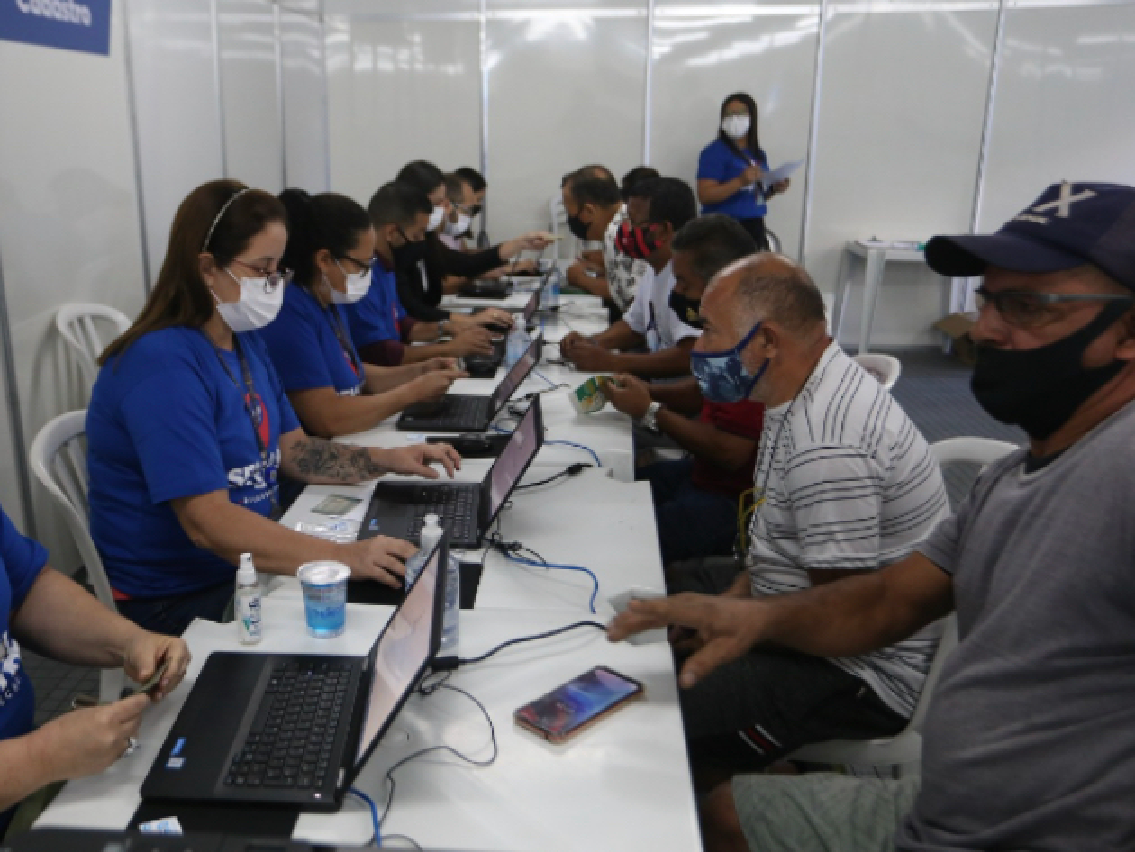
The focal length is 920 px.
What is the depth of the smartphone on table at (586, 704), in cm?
138.3
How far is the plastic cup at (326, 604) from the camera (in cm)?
153.0
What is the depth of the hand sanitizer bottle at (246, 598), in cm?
150.7
